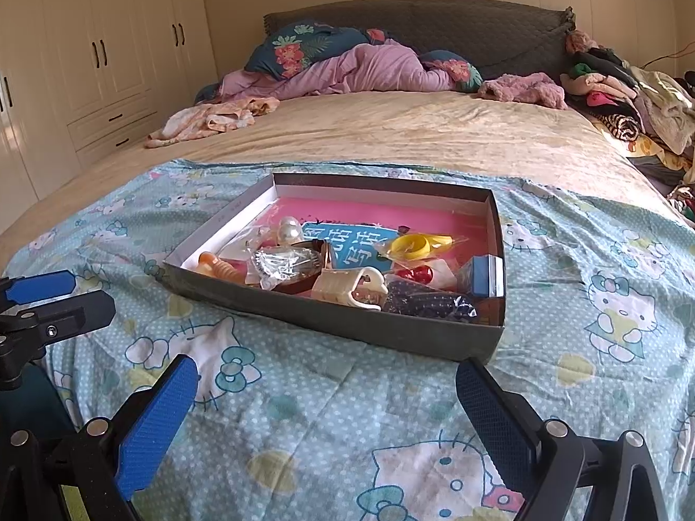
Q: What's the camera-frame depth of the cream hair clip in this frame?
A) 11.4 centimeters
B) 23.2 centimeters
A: B) 23.2 centimeters
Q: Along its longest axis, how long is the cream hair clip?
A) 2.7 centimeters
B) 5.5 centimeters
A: B) 5.5 centimeters
